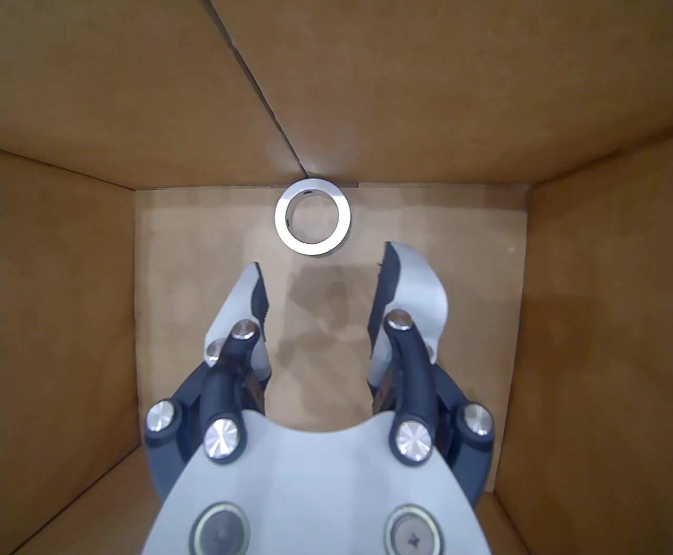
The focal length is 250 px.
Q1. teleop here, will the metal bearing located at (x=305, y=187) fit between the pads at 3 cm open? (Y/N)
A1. N

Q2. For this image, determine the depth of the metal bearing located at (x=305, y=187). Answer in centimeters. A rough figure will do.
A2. approximately 16 cm

